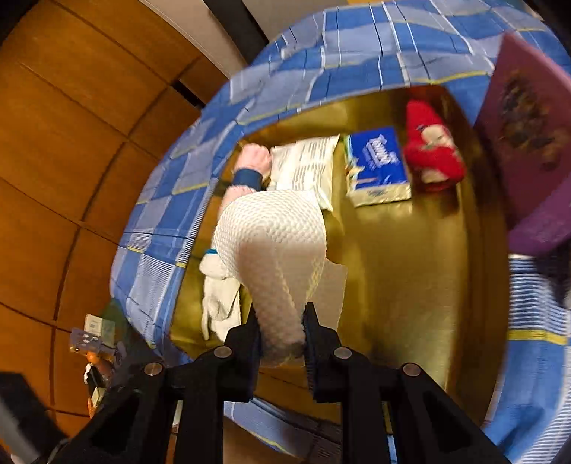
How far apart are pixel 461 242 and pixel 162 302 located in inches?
15.25

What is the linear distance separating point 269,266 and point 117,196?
89.0 cm

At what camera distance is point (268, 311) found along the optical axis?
0.090m

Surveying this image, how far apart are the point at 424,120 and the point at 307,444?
289mm

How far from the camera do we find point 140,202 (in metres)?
0.666

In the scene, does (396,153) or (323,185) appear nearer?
(396,153)

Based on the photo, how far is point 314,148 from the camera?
227mm

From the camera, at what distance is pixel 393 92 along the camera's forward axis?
18.1 cm

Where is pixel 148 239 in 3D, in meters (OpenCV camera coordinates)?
(-0.319, 0.012, 0.467)

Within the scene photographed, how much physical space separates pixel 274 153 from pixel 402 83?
8.36 inches

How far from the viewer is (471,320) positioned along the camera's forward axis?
0.361ft

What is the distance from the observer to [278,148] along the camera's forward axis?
276mm

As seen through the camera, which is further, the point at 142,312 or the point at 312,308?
the point at 142,312

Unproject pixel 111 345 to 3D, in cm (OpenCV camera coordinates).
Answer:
(-42.3, 26.6, 38.6)

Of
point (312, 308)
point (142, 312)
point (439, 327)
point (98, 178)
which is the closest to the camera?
point (312, 308)

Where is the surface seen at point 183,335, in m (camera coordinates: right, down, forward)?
(-0.110, 0.111, 0.212)

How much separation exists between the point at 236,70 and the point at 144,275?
51.70 inches

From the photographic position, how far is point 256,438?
15.5cm

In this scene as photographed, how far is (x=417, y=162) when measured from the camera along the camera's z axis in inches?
5.87

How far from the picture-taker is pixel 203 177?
423 millimetres

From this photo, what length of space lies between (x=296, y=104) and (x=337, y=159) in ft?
0.649

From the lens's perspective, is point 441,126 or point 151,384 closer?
point 151,384

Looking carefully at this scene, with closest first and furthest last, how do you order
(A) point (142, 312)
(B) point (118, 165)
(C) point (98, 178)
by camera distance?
(A) point (142, 312) < (C) point (98, 178) < (B) point (118, 165)
